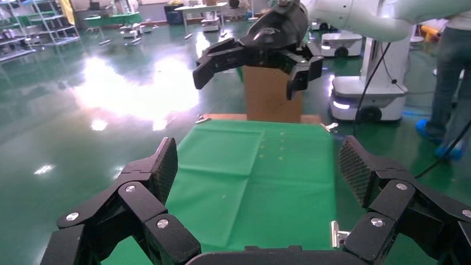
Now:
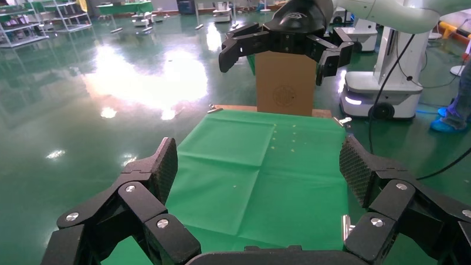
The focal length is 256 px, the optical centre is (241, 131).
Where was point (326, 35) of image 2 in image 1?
[299, 49]
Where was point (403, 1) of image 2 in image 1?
[376, 12]
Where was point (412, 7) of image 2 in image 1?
[385, 17]
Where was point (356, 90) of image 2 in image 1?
[343, 95]
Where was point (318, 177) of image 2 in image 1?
[306, 183]
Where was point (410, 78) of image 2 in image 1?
[394, 81]
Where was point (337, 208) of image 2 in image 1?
[326, 214]
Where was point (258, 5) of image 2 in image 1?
[246, 14]
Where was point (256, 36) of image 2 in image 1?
[230, 52]
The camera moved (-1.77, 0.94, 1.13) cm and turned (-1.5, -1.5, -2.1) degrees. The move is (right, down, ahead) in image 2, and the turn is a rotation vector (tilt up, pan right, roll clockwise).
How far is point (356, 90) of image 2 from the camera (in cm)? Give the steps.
Match in image 1: (343, 95)
Lens distortion: small
Without the rotation = (343, 95) rotated by (1.5, 1.5, 2.1) degrees = (353, 92)
Shift in x = 353 - 356 = -3 px, too small to triangulate
Depth by eye ~ 209.3 cm
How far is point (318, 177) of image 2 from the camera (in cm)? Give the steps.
Match in image 1: (306, 183)
Lens distortion: small
Without the rotation = (306, 183) rotated by (1.5, 1.5, 2.1) degrees = (311, 179)
Shift in x = 311 - 318 = -7 px, too small to triangulate
Depth by eye ~ 78.8 cm
